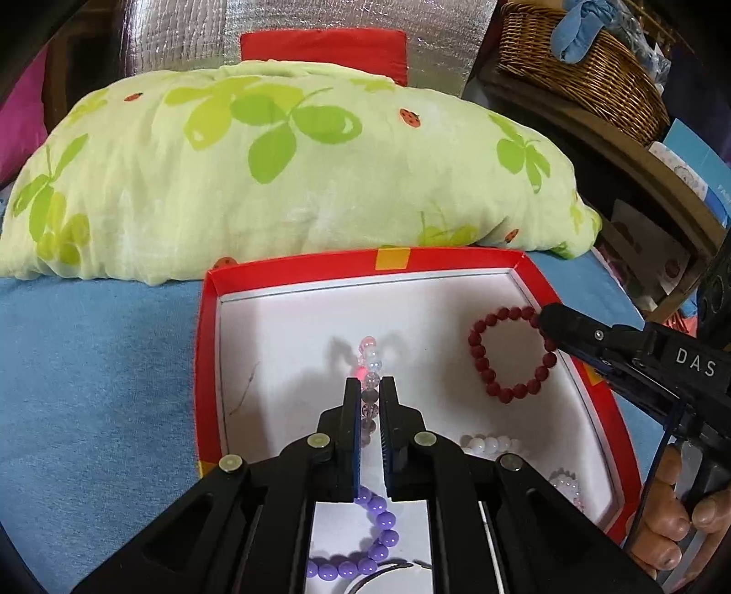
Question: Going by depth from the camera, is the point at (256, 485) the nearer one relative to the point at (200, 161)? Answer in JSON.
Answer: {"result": true}

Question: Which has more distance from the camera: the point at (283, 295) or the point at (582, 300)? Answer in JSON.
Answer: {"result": "point at (582, 300)"}

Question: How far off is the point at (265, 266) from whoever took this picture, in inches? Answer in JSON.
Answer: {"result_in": 6.5}

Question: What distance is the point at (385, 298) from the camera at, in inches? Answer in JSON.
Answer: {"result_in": 7.7}

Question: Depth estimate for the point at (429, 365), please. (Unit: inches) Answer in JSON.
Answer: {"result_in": 6.7}

